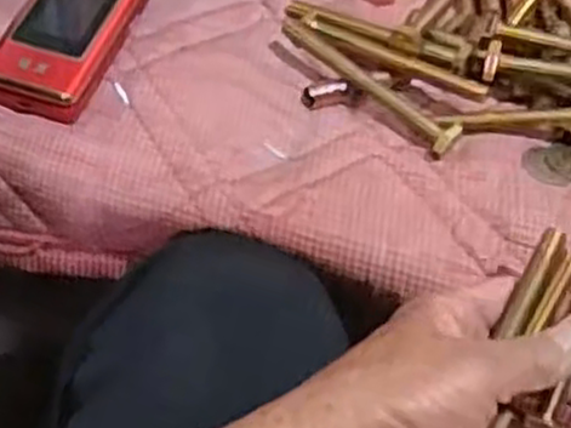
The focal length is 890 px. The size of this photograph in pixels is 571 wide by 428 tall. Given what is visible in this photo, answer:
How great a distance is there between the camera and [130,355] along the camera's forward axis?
37.7 cm

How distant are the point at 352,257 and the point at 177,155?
0.097m

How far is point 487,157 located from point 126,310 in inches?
7.47

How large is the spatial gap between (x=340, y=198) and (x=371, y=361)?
11.2cm

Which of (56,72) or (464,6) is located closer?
(56,72)

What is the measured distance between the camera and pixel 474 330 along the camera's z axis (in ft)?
1.213

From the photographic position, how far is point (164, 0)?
1.645 feet

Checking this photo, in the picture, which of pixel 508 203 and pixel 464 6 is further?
pixel 464 6

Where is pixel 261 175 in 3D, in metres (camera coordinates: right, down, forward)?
(-0.012, -0.018, 0.428)

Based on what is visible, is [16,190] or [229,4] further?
[229,4]

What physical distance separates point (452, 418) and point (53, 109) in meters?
0.243

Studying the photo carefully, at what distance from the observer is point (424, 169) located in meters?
0.442

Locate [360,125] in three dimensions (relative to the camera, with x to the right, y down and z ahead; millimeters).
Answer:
(37, -44, 458)

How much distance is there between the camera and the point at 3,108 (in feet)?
1.466

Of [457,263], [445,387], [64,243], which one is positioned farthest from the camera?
[64,243]

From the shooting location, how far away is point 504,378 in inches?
13.39

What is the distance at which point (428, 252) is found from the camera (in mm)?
414

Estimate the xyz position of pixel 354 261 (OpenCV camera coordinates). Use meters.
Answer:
(0.031, 0.022, 0.414)

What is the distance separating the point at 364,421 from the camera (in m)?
0.321

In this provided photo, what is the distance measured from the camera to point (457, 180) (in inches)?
17.30

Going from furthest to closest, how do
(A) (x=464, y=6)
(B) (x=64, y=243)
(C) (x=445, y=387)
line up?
1. (A) (x=464, y=6)
2. (B) (x=64, y=243)
3. (C) (x=445, y=387)

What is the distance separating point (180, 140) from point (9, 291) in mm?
514

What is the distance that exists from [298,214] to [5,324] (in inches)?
21.76
